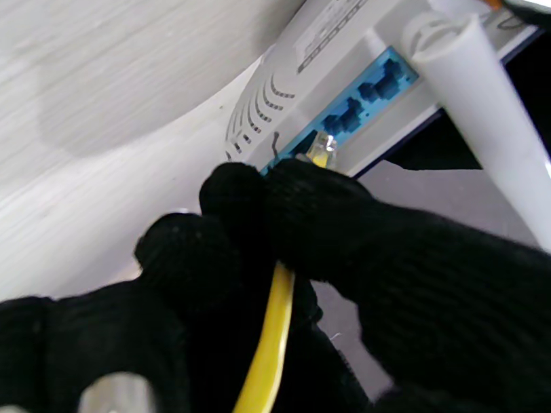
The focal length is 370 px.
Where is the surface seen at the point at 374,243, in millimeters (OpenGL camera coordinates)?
(18, -7, -71)

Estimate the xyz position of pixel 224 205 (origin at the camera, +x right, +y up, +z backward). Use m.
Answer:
(-0.014, 0.000, -0.099)

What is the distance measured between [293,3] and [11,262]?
8.40 inches

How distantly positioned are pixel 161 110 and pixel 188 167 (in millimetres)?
112

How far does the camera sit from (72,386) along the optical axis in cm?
6.0

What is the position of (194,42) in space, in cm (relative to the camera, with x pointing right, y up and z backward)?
(-3.6, 7.1, -15.9)

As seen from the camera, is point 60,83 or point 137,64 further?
point 137,64

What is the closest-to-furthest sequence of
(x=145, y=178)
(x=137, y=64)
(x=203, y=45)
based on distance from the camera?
1. (x=137, y=64)
2. (x=203, y=45)
3. (x=145, y=178)

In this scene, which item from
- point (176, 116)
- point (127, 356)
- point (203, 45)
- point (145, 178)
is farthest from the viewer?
point (145, 178)

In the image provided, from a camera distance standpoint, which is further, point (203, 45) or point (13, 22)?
point (203, 45)

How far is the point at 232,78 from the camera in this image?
0.711ft

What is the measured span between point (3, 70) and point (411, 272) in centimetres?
11.8

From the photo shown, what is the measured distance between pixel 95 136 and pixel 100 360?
0.415 ft

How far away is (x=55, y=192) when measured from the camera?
17.4 cm

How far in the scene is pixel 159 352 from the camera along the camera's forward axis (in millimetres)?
64

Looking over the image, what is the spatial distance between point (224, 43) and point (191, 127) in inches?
2.63

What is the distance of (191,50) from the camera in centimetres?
16.2

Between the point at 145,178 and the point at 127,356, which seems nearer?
the point at 127,356

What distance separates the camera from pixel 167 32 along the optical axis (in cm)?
14.1

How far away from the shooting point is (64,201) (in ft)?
0.620

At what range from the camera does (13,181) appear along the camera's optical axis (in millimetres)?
143

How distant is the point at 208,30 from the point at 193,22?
1.3cm

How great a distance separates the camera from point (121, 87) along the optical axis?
14.7 cm
